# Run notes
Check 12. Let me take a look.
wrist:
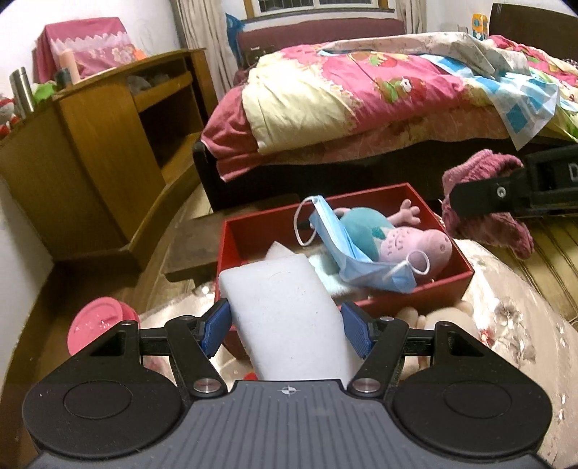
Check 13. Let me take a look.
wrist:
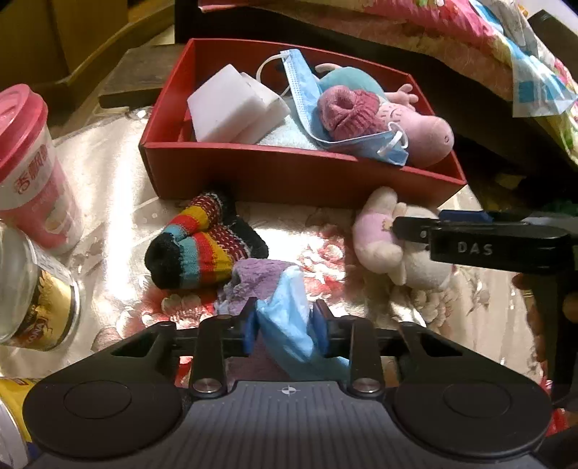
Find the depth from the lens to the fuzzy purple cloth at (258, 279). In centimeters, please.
16.8
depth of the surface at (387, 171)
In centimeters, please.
20.0
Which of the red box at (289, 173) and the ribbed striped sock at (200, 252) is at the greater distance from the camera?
red box
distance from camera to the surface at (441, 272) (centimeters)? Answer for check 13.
19.8
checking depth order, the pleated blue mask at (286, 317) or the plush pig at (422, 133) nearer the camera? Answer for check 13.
pleated blue mask
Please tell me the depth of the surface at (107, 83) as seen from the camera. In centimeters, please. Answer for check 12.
57.5
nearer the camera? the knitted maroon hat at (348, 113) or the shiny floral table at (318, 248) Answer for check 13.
knitted maroon hat
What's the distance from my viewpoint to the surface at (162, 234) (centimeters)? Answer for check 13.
15.4
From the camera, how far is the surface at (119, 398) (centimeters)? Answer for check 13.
4.8
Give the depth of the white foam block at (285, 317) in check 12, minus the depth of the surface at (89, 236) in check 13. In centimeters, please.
-5.5
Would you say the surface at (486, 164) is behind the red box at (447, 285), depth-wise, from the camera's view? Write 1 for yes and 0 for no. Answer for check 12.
0
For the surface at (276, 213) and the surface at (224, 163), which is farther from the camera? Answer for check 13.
surface at (276, 213)
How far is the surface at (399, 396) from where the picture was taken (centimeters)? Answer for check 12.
5.3
